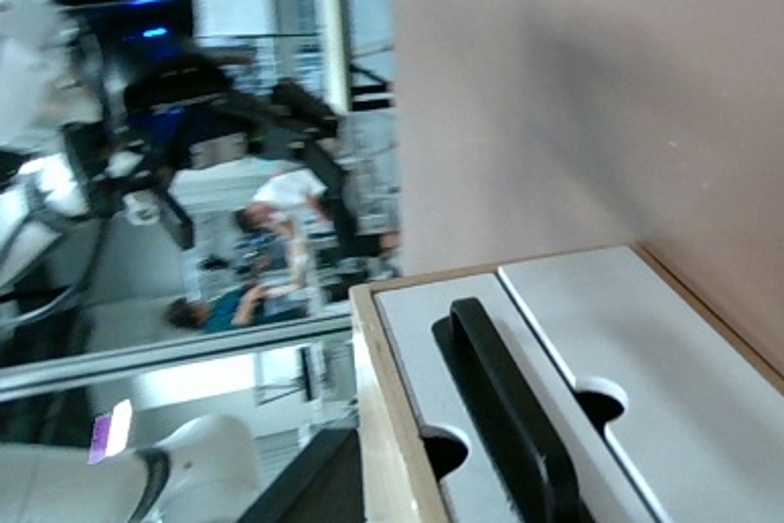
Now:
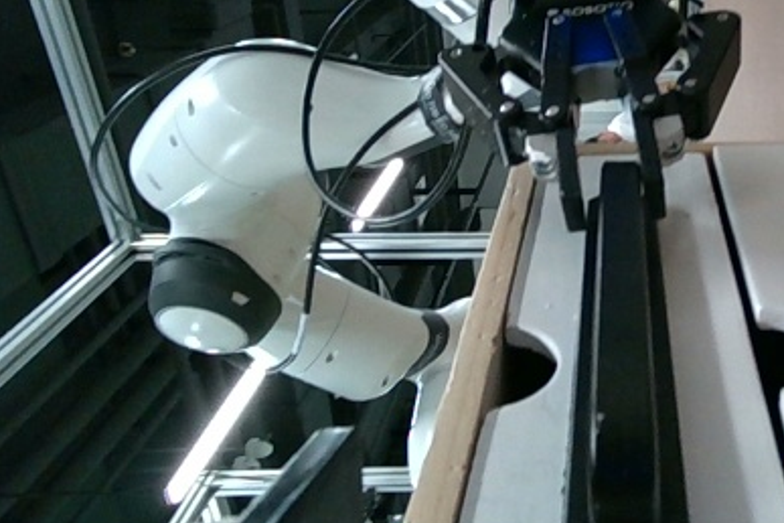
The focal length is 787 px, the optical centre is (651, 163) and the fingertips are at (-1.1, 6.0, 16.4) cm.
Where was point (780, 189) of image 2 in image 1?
[554, 291]
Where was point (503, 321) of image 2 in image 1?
[416, 422]
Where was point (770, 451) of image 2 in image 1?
[611, 461]
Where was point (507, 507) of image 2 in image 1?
out of view
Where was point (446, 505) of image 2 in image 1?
out of view
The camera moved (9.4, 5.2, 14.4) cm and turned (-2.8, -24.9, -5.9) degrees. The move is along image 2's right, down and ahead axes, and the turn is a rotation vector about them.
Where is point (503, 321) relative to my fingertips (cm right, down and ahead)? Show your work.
Same point in image 1: (416, 422)
Lens distortion: small
Corrected for the turn = (416, 422) rotated by (2.8, 24.9, 5.9) degrees = (744, 364)
Parallax in x = 744 - 503 = 241 px
Pixels from centre = 744 - 651 = 93 px
Depth = (focal length · move right - pixels from centre · move ahead) / parallax = (787 · 9.4 - 93 · 14.4) / 241 = (7397.8 - 1339.2) / 241 = 6058.6 / 241 = 25.1 cm
Right of the camera = (x - centre x) · depth / focal length = (503 - 651) · 25.1 / 787 = -4.7 cm
Down from the camera = (y - centre y) · depth / focal length = (321 - 163) · 25.1 / 787 = 5.0 cm
From the fingertips = (right, down, depth) - fingertips = (-4.7, 5.0, 25.1) - (-1.1, 6.0, 16.4) = (-3.6, -1.0, 8.7) cm
Would the fingertips close on that exact spot? no
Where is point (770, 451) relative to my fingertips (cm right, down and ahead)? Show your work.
Same point in image 1: (611, 461)
Lens distortion: small
Corrected for the turn = (611, 461) rotated by (2.8, 24.9, 5.9) degrees = (934, 448)
Parallax in x = 934 - 770 = 164 px
Pixels from centre = 934 - 651 = 283 px
Depth = (focal length · move right - pixels from centre · move ahead) / parallax = (787 · 9.4 - 283 · 14.4) / 164 = (7397.8 - 4075.2) / 164 = 3322.6 / 164 = 20.3 cm
Right of the camera = (x - centre x) · depth / focal length = (770 - 651) · 20.3 / 787 = 3.1 cm
Down from the camera = (y - centre y) · depth / focal length = (451 - 163) · 20.3 / 787 = 7.4 cm
From the fingertips = (right, down, depth) - fingertips = (3.1, 7.4, 20.3) - (-1.1, 6.0, 16.4) = (4.2, 1.4, 3.9) cm
Would the fingertips close on that exact spot? no
